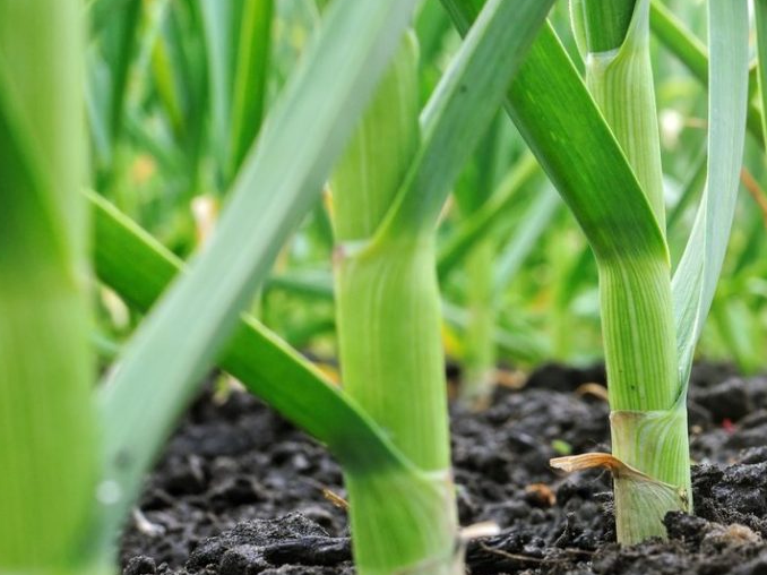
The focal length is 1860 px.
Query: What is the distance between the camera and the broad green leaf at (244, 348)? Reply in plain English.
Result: From the viewpoint of this photo, the broad green leaf at (244, 348) is 13.0 inches away.
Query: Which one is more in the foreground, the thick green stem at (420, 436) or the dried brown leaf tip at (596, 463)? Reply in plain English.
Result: Of the thick green stem at (420, 436) and the dried brown leaf tip at (596, 463), the one in front from the camera's view is the thick green stem.
